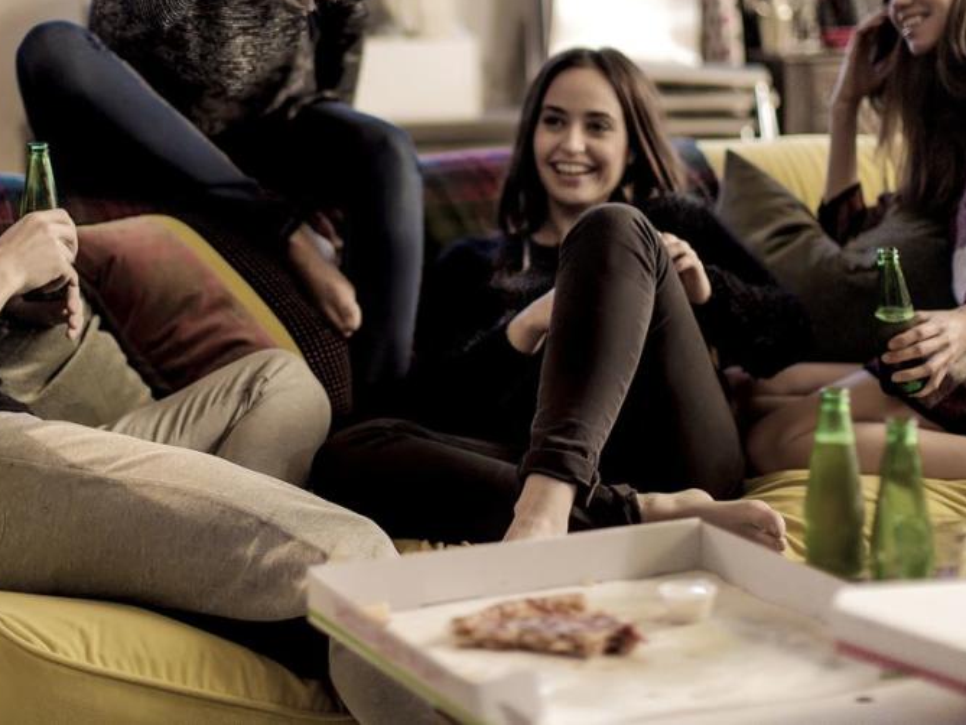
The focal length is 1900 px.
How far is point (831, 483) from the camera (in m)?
1.53
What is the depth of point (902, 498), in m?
1.51
